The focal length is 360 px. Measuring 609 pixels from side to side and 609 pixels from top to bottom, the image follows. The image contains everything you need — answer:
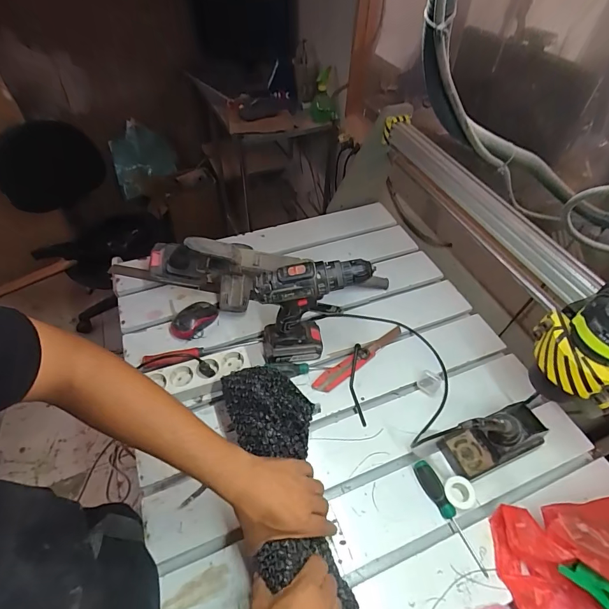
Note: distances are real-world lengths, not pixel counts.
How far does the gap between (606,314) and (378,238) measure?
1.906ft

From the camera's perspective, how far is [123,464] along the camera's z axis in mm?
1318

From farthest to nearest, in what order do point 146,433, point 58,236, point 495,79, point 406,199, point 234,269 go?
point 58,236 > point 406,199 > point 495,79 > point 234,269 > point 146,433

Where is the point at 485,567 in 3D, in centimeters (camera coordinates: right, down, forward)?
(24.3, 35.4, 49.0)

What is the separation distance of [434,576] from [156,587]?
1.177 ft

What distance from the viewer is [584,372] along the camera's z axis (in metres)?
0.411

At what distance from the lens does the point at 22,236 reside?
1429 mm

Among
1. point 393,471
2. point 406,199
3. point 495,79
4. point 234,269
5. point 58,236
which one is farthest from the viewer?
point 58,236

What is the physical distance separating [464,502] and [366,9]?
1.325 m

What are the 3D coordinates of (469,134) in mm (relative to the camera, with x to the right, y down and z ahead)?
(157, -163, 348)

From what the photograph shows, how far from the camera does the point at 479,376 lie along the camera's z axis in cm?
67.8

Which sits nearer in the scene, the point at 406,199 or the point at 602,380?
the point at 602,380

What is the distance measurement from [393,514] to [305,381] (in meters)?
0.243

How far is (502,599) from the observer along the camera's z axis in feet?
1.532

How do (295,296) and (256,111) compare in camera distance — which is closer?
(295,296)

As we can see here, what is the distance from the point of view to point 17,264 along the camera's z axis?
4.701 feet

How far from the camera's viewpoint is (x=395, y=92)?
1458 millimetres

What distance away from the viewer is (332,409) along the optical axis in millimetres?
627

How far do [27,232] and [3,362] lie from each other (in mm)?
1437

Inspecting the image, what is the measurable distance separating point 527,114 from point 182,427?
3.472ft

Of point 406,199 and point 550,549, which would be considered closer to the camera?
point 550,549

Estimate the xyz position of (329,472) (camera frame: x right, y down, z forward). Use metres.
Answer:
(0.039, 0.260, 0.562)

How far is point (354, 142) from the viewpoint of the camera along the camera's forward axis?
1214mm
